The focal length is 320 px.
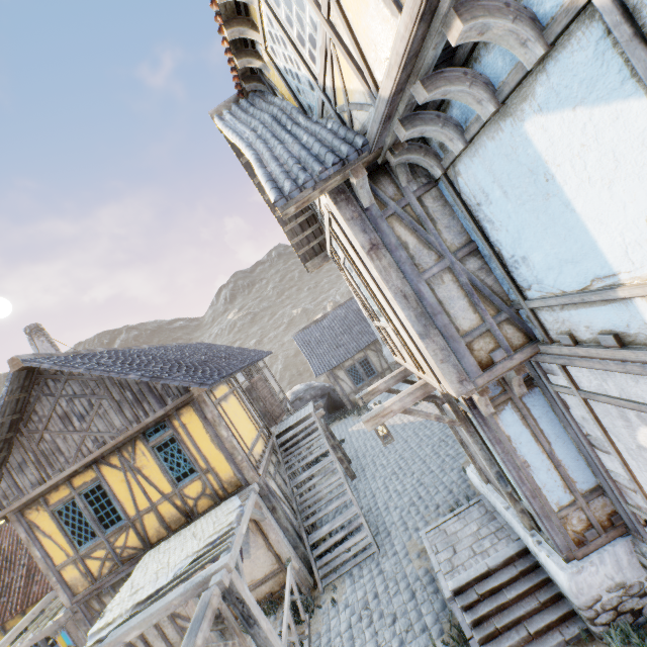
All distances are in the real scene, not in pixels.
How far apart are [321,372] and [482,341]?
53.2 ft

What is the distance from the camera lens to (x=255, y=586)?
8758 mm

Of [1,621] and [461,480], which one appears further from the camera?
[1,621]

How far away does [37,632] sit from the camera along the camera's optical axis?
851 centimetres

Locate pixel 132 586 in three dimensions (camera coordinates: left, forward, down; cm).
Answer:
(405, 687, 559)

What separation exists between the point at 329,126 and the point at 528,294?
10.1 ft

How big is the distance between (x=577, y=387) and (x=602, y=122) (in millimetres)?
2840

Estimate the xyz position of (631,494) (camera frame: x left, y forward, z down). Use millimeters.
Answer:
(-3777, 3969, 2102)

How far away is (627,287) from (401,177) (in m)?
2.42

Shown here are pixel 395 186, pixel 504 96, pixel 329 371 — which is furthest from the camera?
pixel 329 371

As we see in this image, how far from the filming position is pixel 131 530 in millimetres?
8648

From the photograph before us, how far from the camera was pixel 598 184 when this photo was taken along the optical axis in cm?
226

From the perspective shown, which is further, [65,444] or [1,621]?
[1,621]

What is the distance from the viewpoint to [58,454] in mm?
8367

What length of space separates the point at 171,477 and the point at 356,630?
564 centimetres

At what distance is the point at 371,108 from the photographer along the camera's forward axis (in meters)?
3.07

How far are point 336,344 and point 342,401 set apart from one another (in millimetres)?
4243

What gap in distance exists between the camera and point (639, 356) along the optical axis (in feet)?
8.82

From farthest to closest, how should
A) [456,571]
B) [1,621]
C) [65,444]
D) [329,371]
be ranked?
[329,371], [1,621], [65,444], [456,571]

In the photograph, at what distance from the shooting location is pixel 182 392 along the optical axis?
28.1 feet

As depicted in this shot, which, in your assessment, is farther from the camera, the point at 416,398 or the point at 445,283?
the point at 416,398

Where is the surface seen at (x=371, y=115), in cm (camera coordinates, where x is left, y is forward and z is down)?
(-47, 315, -202)

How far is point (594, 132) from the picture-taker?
82.6 inches
